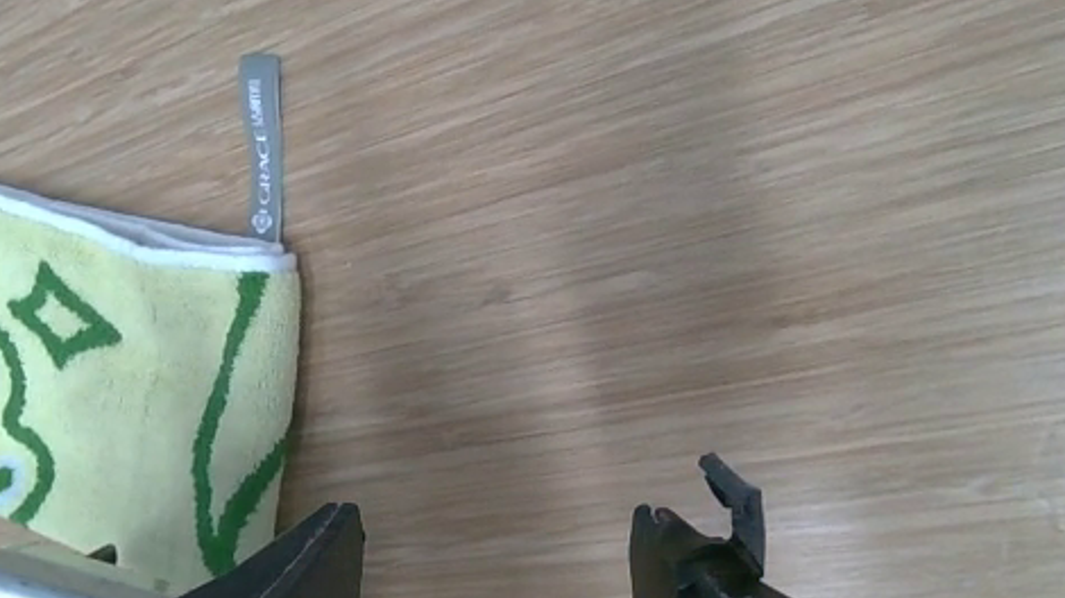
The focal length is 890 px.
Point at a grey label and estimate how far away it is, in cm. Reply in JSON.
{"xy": [257, 66], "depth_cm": 27.5}
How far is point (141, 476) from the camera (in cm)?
30.7
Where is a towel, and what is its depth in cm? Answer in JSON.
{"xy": [80, 368], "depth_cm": 30.9}
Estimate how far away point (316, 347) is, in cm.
28.8
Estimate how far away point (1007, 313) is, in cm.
20.9
